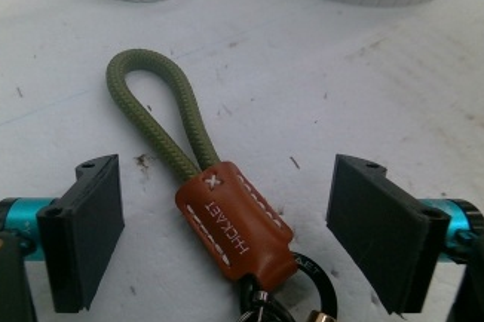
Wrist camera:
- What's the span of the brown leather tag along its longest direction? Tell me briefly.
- 0.040 m, roughly.
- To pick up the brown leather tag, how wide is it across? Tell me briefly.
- Somewhere near 0.023 m.
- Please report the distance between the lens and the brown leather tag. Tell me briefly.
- 0.094 m.
